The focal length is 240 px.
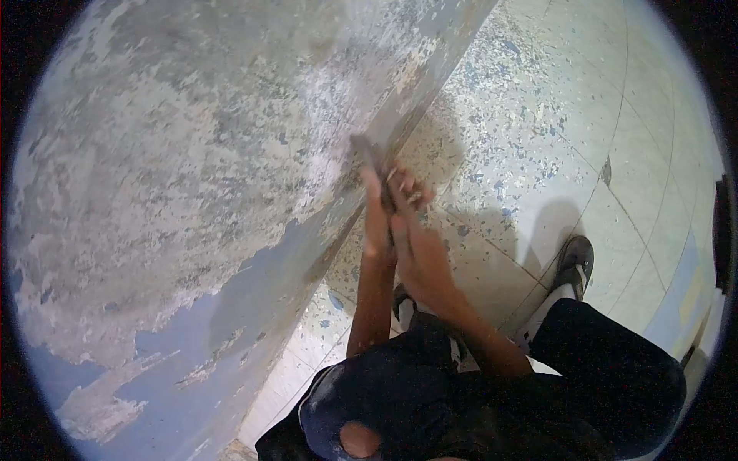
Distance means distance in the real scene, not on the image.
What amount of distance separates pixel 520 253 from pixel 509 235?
1.96 inches

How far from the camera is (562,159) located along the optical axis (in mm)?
372

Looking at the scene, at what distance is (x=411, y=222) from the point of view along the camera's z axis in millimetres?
277

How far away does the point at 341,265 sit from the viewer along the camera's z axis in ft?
1.822

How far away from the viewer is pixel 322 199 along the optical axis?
30.0 cm

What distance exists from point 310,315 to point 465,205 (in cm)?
48.2

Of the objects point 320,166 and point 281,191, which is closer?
point 281,191

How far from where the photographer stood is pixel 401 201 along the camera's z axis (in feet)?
0.936

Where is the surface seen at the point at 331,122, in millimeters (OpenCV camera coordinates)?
(-36, -107, 205)

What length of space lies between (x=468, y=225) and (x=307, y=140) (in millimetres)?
379

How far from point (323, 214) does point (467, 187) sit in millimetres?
296

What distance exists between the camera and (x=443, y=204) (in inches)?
18.47

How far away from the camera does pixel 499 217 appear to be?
0.440m

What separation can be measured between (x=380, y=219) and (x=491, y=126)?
34.4 centimetres

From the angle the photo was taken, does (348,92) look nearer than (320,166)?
Yes

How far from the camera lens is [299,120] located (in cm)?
16.2

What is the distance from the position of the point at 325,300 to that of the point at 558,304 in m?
0.547

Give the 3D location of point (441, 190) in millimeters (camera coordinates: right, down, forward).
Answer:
(147, -91, 466)

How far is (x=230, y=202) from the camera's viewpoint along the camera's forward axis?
0.489 ft

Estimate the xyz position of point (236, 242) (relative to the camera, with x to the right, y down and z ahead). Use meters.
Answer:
(-0.116, 0.007, 0.183)
